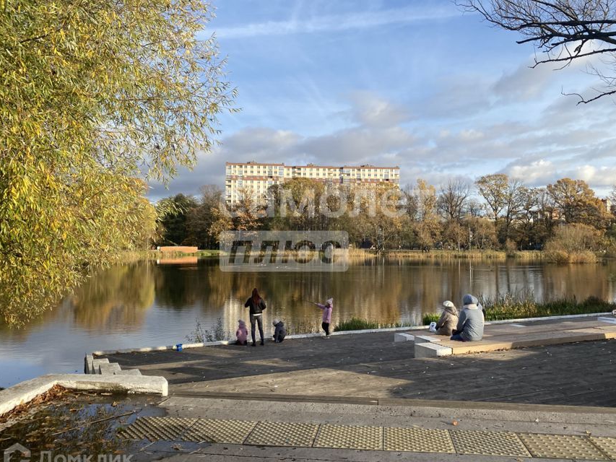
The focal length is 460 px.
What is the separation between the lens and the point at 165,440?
3794 mm

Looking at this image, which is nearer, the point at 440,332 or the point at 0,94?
the point at 0,94

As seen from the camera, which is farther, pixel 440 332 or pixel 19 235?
pixel 440 332

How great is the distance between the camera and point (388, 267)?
1701 inches

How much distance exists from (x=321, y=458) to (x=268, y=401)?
1448 mm

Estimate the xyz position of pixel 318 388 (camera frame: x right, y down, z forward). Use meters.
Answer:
(0.13, 2.01, 5.86)

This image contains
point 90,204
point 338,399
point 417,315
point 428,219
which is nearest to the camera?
point 338,399

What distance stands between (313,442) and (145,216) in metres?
4.96

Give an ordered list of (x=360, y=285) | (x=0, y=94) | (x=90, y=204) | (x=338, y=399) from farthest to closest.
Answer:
(x=360, y=285) > (x=90, y=204) > (x=338, y=399) > (x=0, y=94)

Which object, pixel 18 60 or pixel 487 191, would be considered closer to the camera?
pixel 18 60

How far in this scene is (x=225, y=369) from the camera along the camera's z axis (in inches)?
303

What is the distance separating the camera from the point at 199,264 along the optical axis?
4934cm

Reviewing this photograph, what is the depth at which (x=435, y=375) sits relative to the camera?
6289 millimetres

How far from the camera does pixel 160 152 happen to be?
7.54 meters

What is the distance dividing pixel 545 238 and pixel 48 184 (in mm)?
67035

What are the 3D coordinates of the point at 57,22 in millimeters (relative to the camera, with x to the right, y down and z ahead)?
(-2757, -2294, 5119)

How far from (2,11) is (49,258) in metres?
2.52

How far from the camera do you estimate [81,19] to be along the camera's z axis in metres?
5.25

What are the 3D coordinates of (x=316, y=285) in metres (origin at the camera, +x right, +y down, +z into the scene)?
(0.56, 3.45, 28.92)

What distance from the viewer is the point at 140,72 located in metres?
6.55

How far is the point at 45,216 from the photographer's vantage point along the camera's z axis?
15.6 ft

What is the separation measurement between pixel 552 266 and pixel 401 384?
146ft

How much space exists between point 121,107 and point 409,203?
2402 inches
